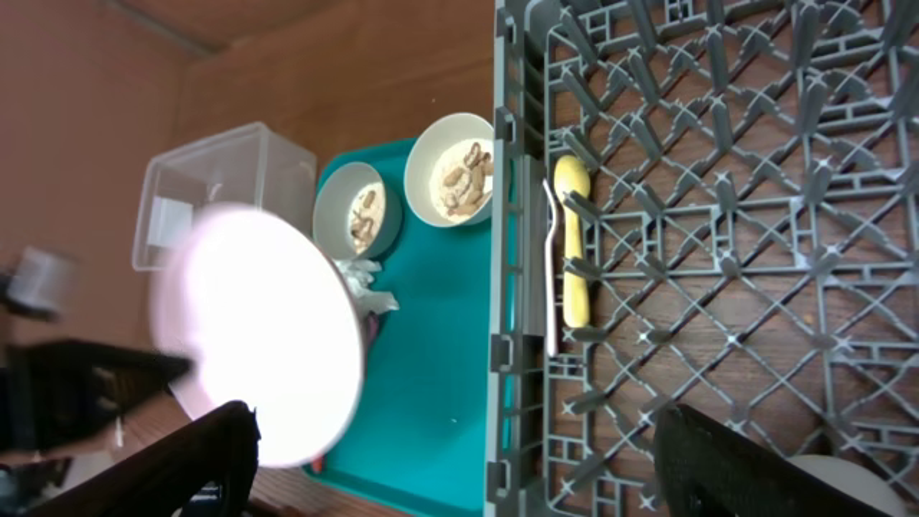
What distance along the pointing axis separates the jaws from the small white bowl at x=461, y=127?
17.2 inches in the pointing direction.
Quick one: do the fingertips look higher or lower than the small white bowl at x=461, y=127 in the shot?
In the shot, the fingertips appear lower than the small white bowl at x=461, y=127.
